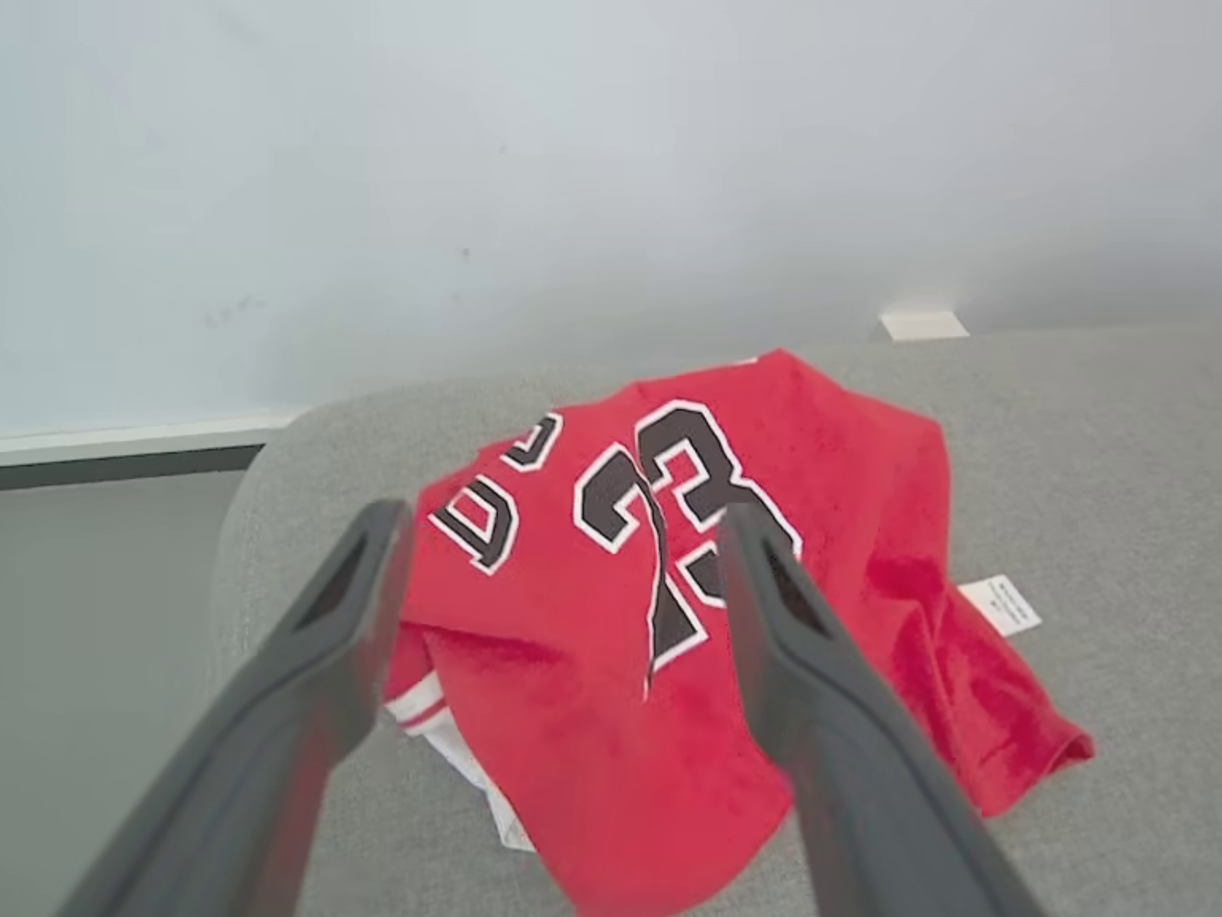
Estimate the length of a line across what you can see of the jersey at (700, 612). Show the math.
Physical size ≈ 14.6 cm
Edge pixels: (626, 388), (773, 829)
Apparent size = √((773 − 626)² + (829 − 388)²) = 465 px
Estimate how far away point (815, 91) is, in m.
0.56
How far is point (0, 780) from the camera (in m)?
0.55
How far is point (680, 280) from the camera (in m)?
0.69
